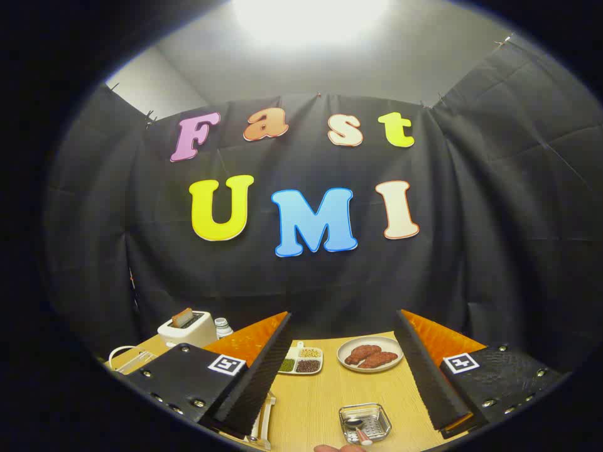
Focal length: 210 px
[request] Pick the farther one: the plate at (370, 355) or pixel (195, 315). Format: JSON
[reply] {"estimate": "pixel (195, 315)"}
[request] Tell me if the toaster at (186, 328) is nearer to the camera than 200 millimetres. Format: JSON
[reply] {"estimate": false}
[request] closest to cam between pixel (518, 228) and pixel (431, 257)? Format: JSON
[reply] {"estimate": "pixel (518, 228)"}
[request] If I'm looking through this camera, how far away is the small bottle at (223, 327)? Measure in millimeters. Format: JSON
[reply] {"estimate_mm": 458}
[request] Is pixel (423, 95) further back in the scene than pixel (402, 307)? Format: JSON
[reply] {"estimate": true}
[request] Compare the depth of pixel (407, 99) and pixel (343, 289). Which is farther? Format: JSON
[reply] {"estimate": "pixel (407, 99)"}
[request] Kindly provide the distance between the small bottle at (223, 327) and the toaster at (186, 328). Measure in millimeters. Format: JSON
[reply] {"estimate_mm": 123}
